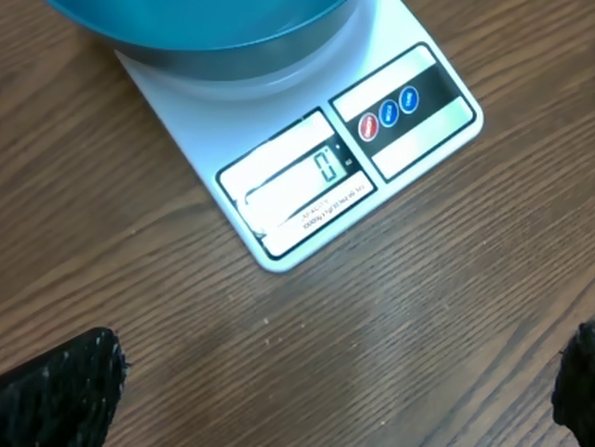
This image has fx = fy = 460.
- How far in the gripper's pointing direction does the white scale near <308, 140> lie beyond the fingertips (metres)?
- I'd say 0.16 metres.
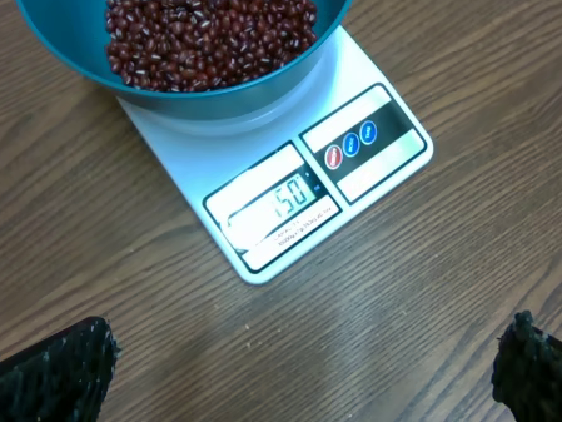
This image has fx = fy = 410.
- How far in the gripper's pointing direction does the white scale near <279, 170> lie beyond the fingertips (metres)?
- I'd say 0.16 metres.
